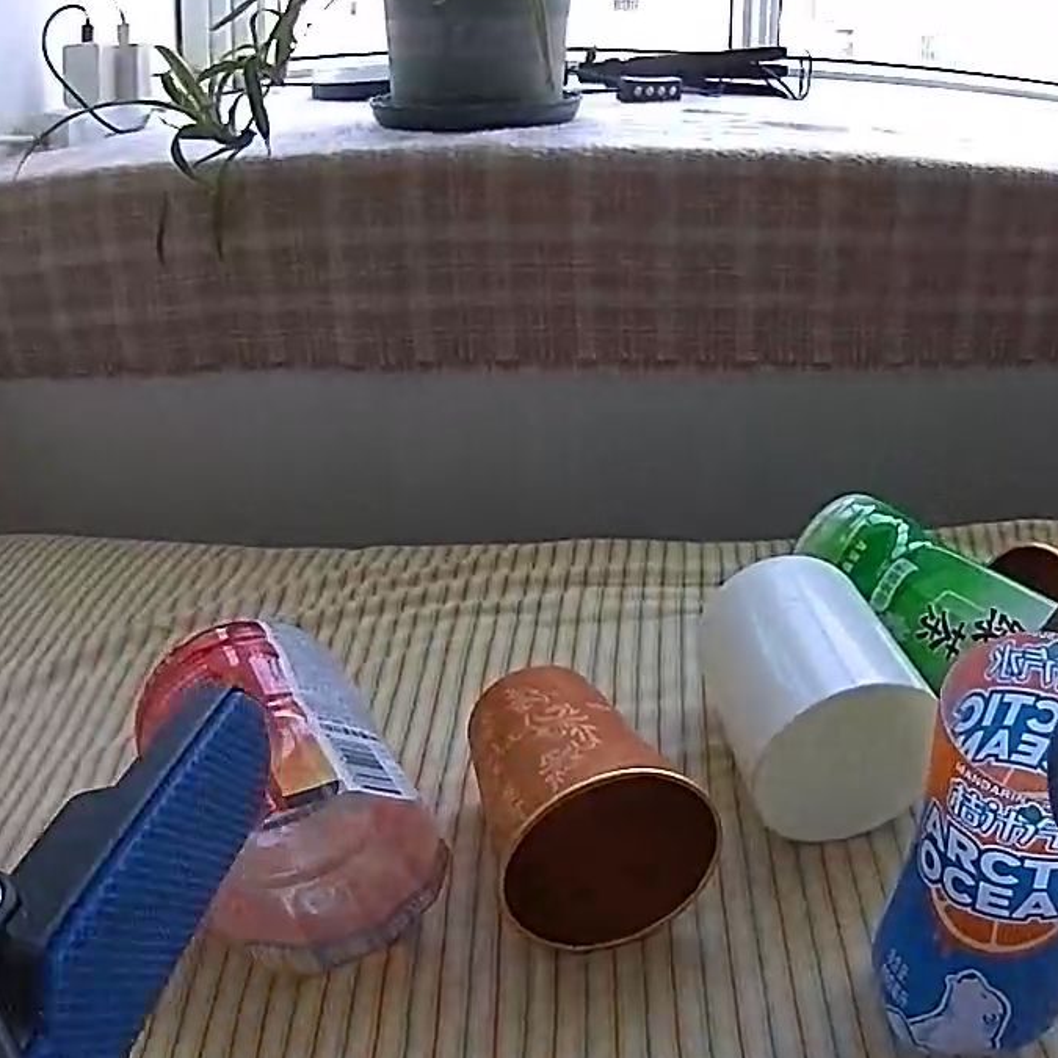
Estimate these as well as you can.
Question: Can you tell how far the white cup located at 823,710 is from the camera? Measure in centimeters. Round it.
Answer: The white cup located at 823,710 sits about 29 cm away.

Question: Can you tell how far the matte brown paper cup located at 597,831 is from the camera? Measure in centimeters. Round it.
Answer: The matte brown paper cup located at 597,831 sits about 30 cm away.

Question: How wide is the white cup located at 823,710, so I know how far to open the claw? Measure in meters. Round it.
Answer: Maybe 0.07 m.

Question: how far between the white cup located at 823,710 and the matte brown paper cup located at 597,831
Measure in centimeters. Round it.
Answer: roughly 8 cm

